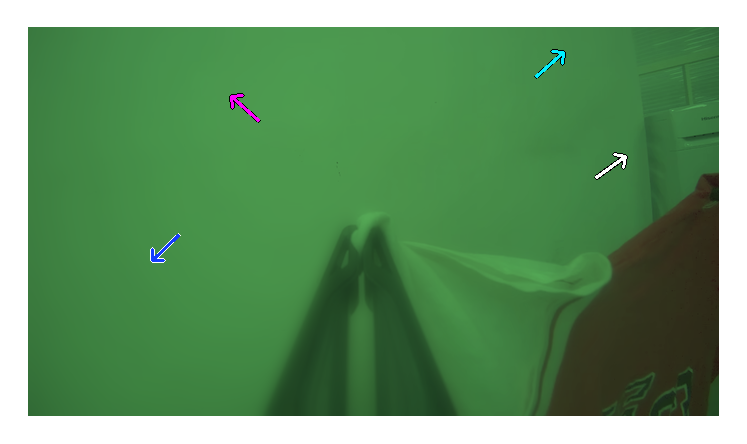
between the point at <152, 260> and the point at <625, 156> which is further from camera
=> the point at <625, 156>
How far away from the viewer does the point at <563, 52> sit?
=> about 0.805 m
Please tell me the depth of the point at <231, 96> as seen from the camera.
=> about 0.617 m
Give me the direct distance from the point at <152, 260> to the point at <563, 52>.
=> about 1.255 m
